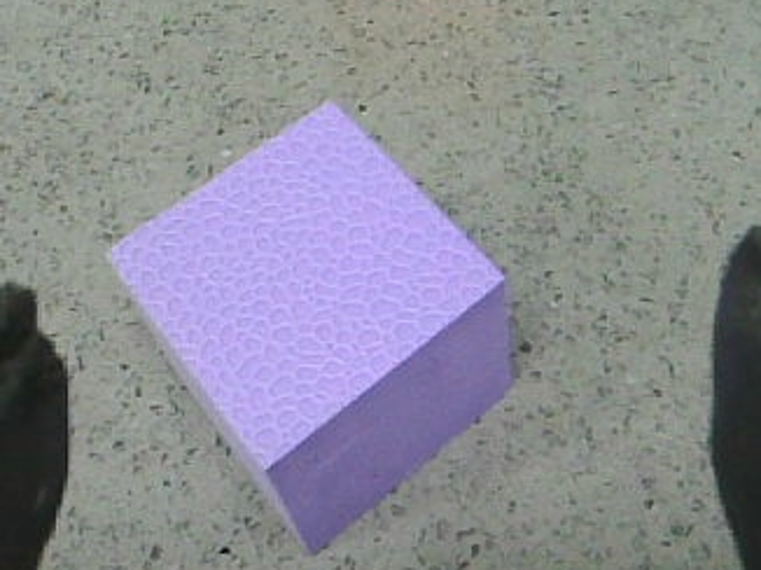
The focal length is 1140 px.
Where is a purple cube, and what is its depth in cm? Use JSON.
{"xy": [330, 314], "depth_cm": 22.6}
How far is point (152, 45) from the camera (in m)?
0.346
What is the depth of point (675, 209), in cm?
30.2
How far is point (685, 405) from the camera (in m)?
0.271
